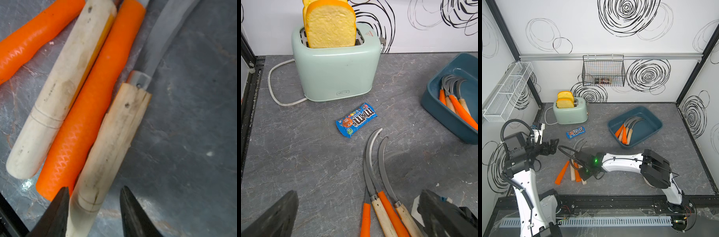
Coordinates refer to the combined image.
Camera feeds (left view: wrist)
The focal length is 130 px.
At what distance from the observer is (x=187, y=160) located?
103 mm

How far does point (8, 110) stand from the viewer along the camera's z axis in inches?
4.46

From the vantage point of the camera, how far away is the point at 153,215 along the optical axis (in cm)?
11.0

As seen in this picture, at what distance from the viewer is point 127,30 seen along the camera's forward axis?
0.284 ft

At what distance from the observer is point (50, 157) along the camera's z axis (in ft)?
0.311

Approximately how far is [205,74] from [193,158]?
52 millimetres

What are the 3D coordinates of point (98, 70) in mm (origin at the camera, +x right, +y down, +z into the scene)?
(-14, -30, 88)

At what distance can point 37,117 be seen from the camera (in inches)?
3.22

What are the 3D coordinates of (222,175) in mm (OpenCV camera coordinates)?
(67, 35, 102)

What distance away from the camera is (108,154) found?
0.285 feet

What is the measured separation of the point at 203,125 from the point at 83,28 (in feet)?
0.321

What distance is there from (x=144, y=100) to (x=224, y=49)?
57 mm

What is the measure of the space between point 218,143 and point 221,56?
51 millimetres

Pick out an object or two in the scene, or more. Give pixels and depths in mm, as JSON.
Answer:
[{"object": "orange handle", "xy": [82, 115], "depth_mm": 91}, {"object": "wooden handle", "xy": [105, 147], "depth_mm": 87}]

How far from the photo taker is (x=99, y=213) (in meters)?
0.115
